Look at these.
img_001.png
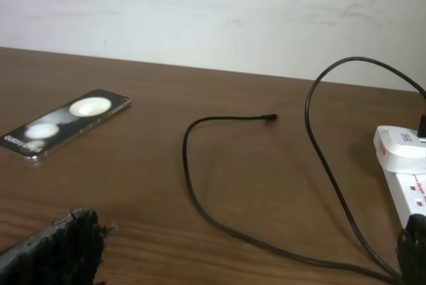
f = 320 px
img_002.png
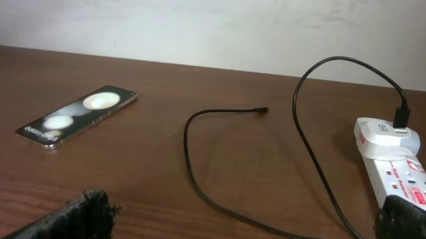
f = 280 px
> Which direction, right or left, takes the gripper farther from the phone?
Right.
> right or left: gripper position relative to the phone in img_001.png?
Right.
